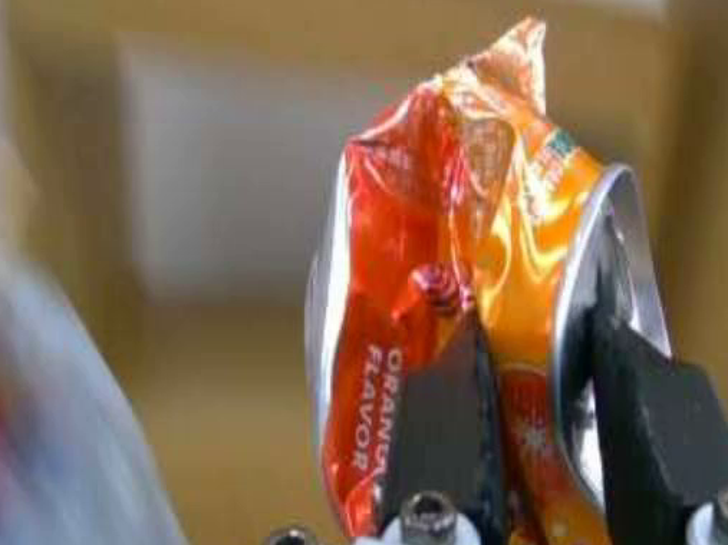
How far apart are the surface at (170, 32) and the surface at (554, 409) in real space, point to point? [centimeters] A rough figure will do.
about 55 cm
Between the surface at (510, 270) and the surface at (170, 32), which is at greater depth?
the surface at (170, 32)
What's the distance from my viewpoint to the surface at (424, 179)? [centimeters] A rough figure will do.
about 14 cm
Ranking the surface at (442, 231) and the surface at (554, 409) by distance from the camera, which comes out farther?
the surface at (442, 231)
